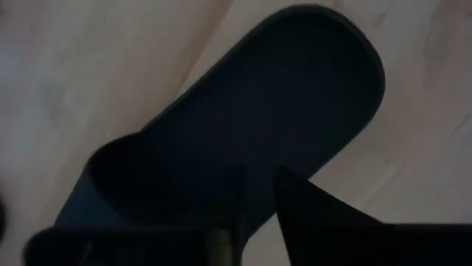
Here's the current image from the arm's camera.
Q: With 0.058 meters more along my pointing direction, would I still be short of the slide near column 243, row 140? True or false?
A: False.
